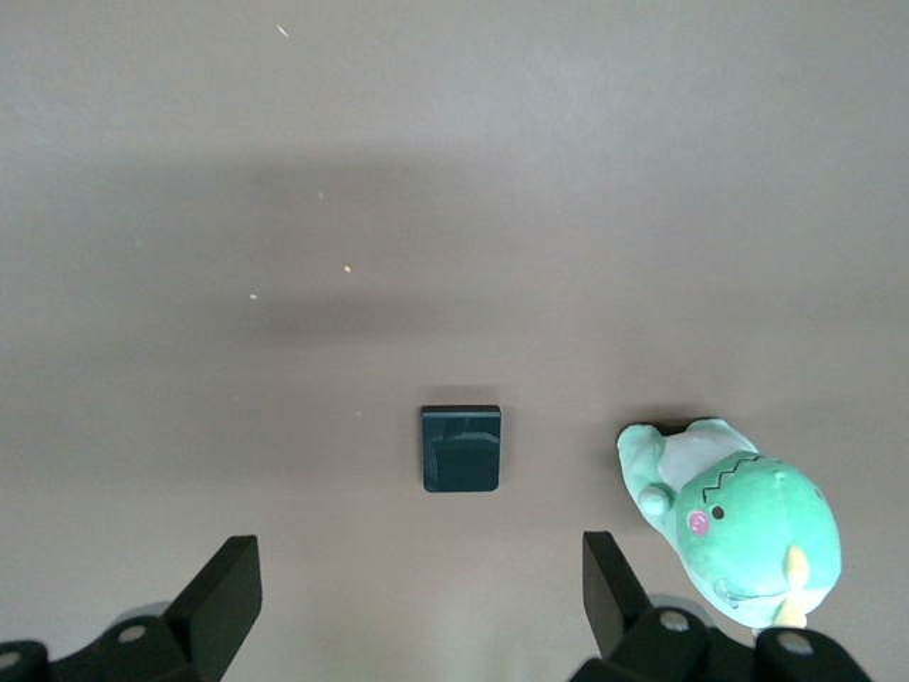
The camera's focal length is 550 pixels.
Operator: What distance lies between the green plush toy @ (749, 526) and the tips of the gripper?
Robot: 281 millimetres
